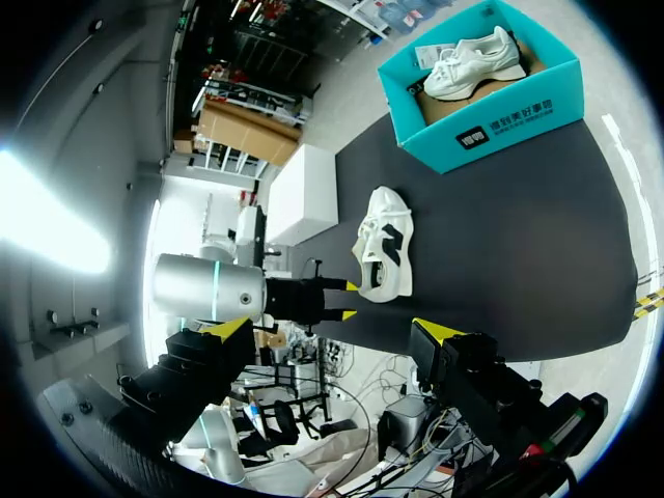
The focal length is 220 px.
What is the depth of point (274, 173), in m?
4.103
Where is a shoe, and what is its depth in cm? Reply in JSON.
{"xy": [386, 227], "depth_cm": 49.4}
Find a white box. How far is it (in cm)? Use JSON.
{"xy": [303, 212], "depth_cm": 69.1}
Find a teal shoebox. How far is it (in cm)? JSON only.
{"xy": [448, 142], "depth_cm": 33.1}
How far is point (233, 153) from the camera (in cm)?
433.9
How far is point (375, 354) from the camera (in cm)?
151.3
